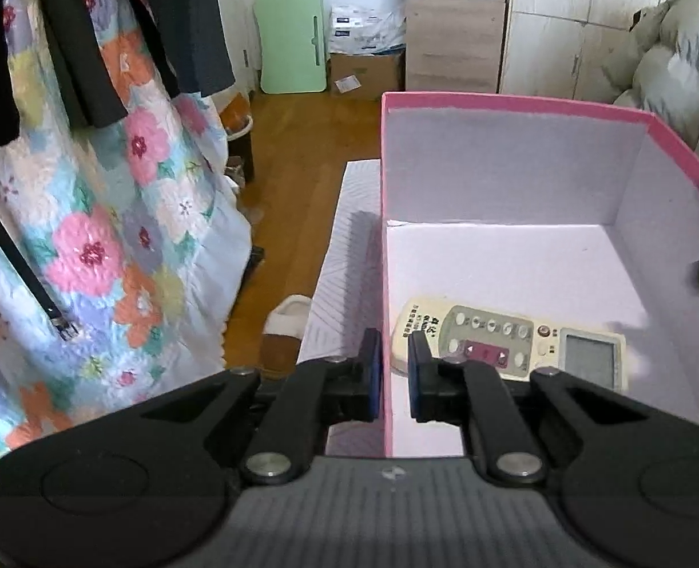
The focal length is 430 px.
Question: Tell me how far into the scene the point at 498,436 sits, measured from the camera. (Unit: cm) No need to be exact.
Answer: 7 centimetres or so.

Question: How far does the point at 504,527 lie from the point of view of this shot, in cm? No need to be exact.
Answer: Looks like 5 centimetres.

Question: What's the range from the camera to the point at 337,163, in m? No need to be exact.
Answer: I'd estimate 1.70 metres.

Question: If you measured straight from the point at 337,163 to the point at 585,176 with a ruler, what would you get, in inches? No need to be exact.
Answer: About 59 inches.

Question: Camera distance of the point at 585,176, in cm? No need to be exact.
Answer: 28 centimetres.

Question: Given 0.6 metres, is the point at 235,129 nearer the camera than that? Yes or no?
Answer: No.

